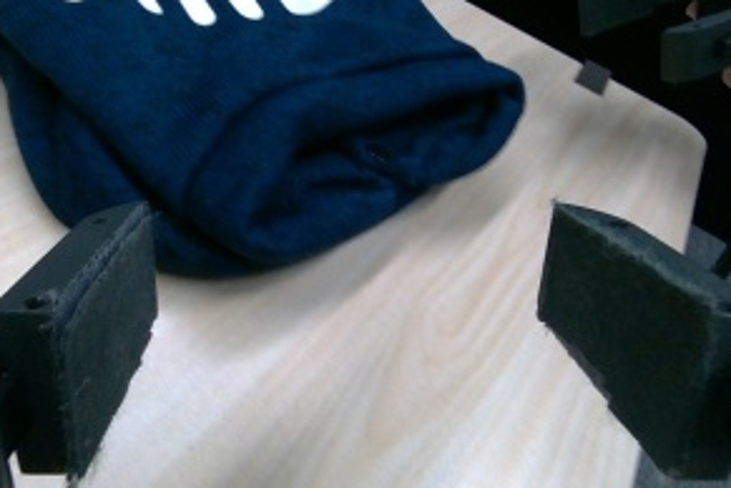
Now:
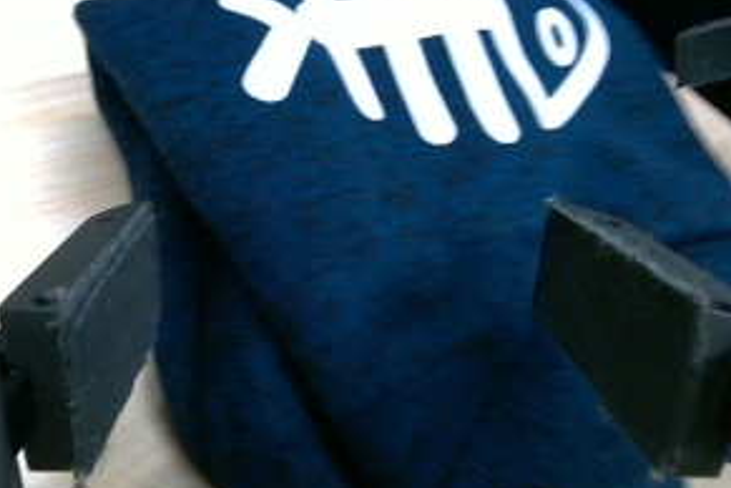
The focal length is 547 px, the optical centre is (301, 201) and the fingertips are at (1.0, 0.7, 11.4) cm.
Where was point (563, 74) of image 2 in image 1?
out of view
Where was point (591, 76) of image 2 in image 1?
out of view
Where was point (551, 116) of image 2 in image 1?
[298, 7]
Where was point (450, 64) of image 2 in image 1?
out of view
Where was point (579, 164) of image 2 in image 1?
[322, 33]
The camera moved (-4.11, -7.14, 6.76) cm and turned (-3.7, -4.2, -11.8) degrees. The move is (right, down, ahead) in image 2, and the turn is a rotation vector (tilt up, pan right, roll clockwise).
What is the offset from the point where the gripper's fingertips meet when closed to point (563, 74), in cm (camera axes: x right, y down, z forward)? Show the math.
Same point in image 1: out of view, so can't triangulate
Depth: about 17.7 cm
Right of the camera = (x - centre x) * depth / focal length = (563 - 301) * 17.7 / 547 = 8.5 cm
Down from the camera = (y - centre y) * depth / focal length = (74 - 201) * 17.7 / 547 = -4.1 cm
Offset = (right, down, depth) - fingertips = (8.5, -4.1, 17.7) - (1.0, 0.7, 11.4) = (7.5, -4.8, 6.3) cm
Between the fingers? no
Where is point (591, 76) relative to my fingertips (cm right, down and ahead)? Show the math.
Same point in image 1: out of view, so can't triangulate
Depth: about 18.7 cm
Right of the camera = (x - centre x) * depth / focal length = (591 - 301) * 18.7 / 547 = 9.9 cm
Down from the camera = (y - centre y) * depth / focal length = (76 - 201) * 18.7 / 547 = -4.3 cm
Offset = (right, down, depth) - fingertips = (9.9, -4.3, 18.7) - (1.0, 0.7, 11.4) = (8.9, -5.0, 7.3) cm
Between the fingers? no
